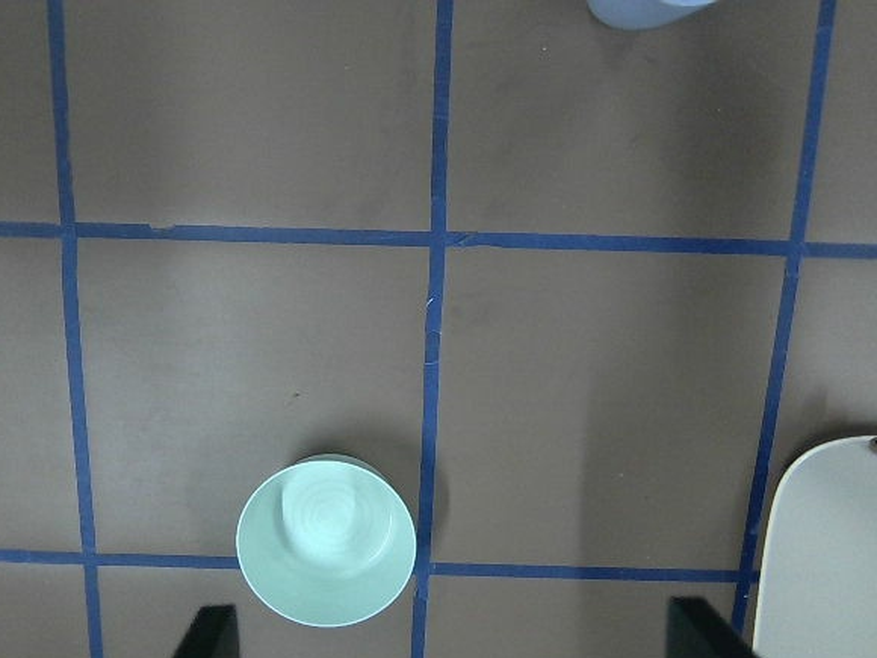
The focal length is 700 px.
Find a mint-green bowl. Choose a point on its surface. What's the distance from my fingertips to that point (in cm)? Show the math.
Where the fingertips would meet: pixel (449, 621), depth ≈ 16.0 cm
Mint-green bowl: pixel (324, 536), depth ≈ 51.1 cm
Ahead = object depth - fingertip depth = 51.1 - 16.0 = 35.1 cm
Right of the fingertips ≈ -6.8 cm
Down from the fingertips ≈ 7.0 cm
Distance = √(ahead² + right² + down²) = √(35.1² + (-6.8)² + 7.0²) = 36.4 cm
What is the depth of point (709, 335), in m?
0.476
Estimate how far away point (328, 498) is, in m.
0.504
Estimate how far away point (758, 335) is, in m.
0.476
